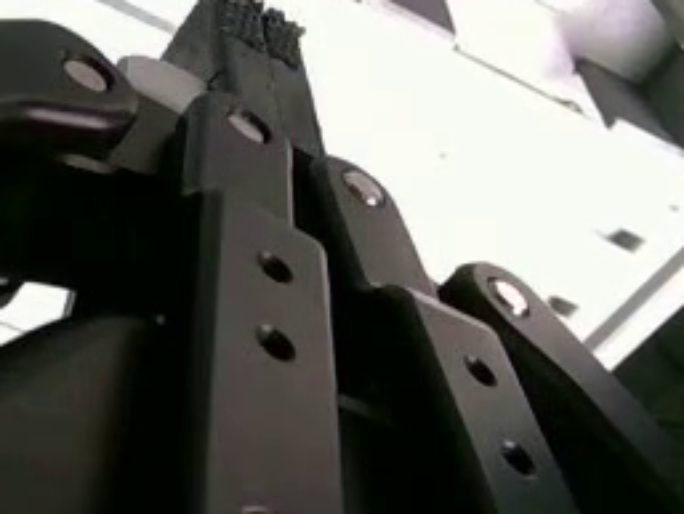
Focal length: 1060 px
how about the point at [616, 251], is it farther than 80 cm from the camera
nope
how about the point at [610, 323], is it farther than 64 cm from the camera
nope
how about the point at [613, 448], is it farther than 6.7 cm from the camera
yep
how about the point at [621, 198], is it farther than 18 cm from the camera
yep
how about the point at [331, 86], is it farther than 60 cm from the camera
nope
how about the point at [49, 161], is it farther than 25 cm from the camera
nope
